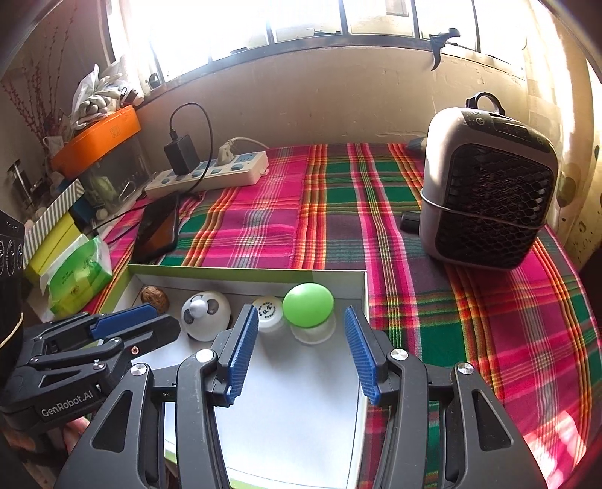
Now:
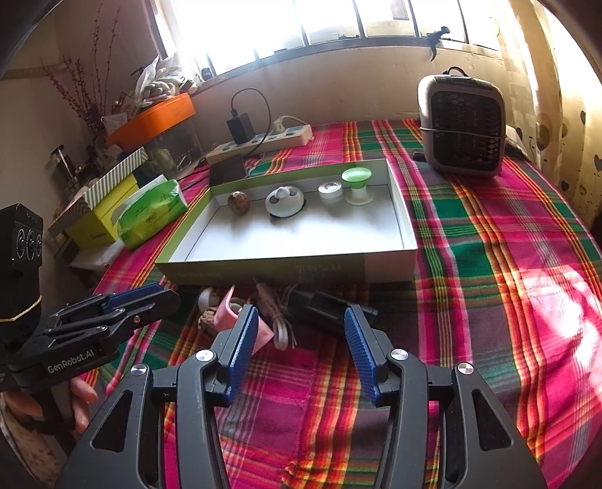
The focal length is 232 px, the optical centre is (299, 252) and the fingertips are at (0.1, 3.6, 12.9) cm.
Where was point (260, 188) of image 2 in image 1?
[182, 280]
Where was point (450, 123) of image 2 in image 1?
[472, 199]
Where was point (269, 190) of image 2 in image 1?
[189, 289]
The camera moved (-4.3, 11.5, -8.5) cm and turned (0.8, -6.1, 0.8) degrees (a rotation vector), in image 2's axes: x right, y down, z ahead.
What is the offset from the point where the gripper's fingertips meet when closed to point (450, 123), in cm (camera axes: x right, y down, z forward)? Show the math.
In image 1: (472, 199)
Lens distortion: too large to triangulate
Depth by eye ≈ 19.7 cm
Right of the camera ≈ 17.8 cm
Down from the camera ≈ -15.1 cm
From the fingertips = (right, down, depth) − fingertips = (17.8, -15.1, 19.7) − (0.1, 3.6, 12.9) = (17.7, -18.7, 6.8) cm
Would the fingertips close on that exact spot? no
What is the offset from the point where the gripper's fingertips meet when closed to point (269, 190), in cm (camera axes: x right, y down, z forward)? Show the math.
In image 1: (189, 289)
Lens distortion: small
Corrected for the turn = (189, 289) rotated by (-0.8, 6.1, -0.8) degrees = (218, 292)
Disparity in y = 292 − 190 = 102 px
Pixels from centre = 292 − 252 = 40 px
Depth = (focal length × move down − pixels from centre × move ahead) ÷ disparity = (232 × 11.5 − 40 × (-8.5)) ÷ 102 = (2668 − (-340)) ÷ 102 = 3008 ÷ 102 = 29.5 cm
Right of the camera ≈ -4.0 cm
Down from the camera ≈ -8.2 cm
From the fingertips = (right, down, depth) − fingertips = (-4.0, -8.2, 29.5) − (0.1, 3.6, 12.9) = (-4.1, -11.8, 16.6) cm
Would the fingertips close on that exact spot? no
